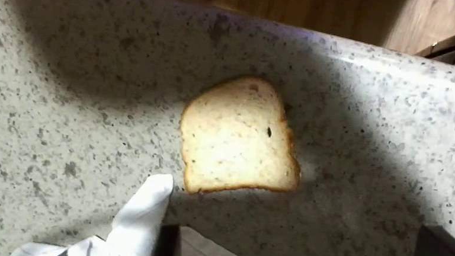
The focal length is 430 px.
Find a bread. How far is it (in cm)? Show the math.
Pixel: (233, 126)
Endpoints: (182, 138), (290, 132)
Size in pixels = sqrt((290 - 182)**2 + (138 - 132)**2) = 108 px
Real size ~ 8.9 cm
Distance = focal length * real size / size in pixels = 430 * 8.9 / 108 = 35.4 cm
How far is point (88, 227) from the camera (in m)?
0.416
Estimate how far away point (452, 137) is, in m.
0.311
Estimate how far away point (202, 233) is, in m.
0.382
